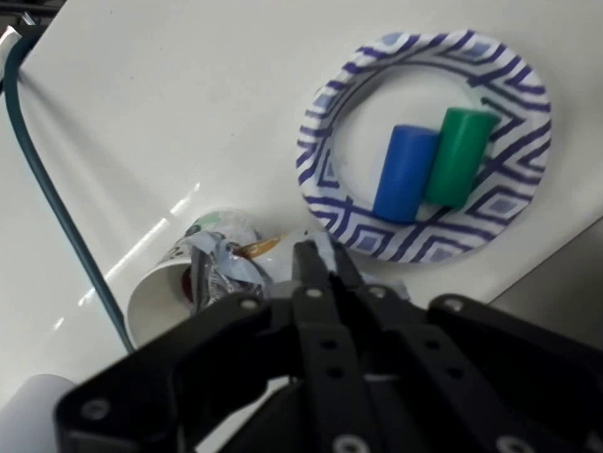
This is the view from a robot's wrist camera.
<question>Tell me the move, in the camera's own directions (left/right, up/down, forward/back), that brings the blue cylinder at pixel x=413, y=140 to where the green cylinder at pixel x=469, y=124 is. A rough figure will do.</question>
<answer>right: 32 millimetres / up: 8 millimetres / back: 7 millimetres</answer>
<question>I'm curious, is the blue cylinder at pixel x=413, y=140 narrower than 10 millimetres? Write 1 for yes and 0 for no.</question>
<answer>0</answer>
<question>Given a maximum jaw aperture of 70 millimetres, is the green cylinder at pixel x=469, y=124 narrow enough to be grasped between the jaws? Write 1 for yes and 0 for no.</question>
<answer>1</answer>
